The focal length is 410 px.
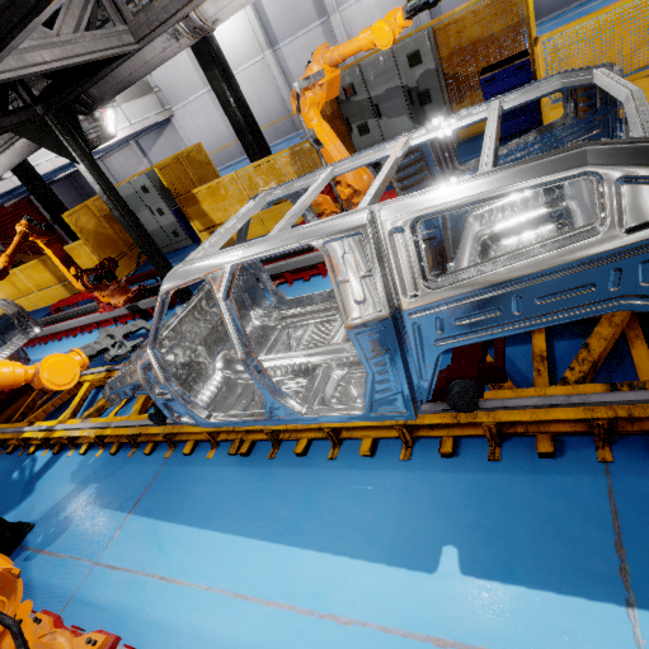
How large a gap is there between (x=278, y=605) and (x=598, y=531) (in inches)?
77.9

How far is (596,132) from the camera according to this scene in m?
2.83

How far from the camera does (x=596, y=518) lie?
83.4 inches

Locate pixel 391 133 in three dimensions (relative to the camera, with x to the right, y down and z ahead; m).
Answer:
(1.47, -4.03, 8.95)

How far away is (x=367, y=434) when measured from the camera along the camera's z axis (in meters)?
3.27

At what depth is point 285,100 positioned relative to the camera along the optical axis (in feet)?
78.6

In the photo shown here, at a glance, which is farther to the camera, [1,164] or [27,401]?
[27,401]

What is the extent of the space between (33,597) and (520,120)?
31.0 ft

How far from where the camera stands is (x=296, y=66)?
75.2 feet

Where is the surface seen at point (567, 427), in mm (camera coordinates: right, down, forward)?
(1600, 682, 2549)

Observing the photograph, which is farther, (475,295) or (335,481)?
(335,481)

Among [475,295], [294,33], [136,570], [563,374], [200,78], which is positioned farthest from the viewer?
[200,78]

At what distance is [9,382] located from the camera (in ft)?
8.26

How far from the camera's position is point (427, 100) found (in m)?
8.32

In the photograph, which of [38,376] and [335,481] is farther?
[335,481]

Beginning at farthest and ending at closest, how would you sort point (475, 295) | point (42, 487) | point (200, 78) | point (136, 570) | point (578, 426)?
1. point (200, 78)
2. point (42, 487)
3. point (136, 570)
4. point (578, 426)
5. point (475, 295)

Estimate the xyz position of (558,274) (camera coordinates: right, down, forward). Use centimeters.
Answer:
(101, -21, 172)

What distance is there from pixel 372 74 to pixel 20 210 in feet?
102

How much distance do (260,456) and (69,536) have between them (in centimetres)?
216

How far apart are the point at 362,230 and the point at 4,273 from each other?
7.65 meters

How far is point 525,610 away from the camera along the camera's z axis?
1.93m

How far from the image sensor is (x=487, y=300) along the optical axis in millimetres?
1909

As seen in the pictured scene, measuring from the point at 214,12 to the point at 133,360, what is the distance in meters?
3.66
